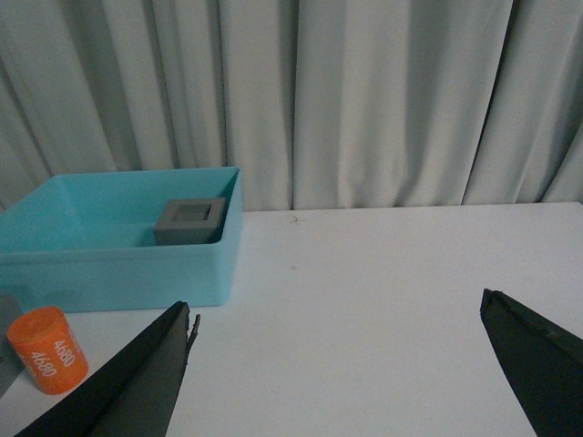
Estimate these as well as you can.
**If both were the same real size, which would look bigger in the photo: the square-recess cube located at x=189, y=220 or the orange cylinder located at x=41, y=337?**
The orange cylinder.

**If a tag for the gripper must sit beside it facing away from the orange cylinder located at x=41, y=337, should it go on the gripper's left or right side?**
Right.

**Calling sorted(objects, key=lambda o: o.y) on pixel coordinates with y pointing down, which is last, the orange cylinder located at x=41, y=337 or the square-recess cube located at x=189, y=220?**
The orange cylinder.

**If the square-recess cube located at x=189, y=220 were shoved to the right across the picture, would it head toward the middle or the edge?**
The middle.

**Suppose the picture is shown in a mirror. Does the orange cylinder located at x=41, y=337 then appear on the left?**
No.

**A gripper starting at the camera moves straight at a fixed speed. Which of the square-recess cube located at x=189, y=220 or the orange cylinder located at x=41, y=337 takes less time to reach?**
The orange cylinder.

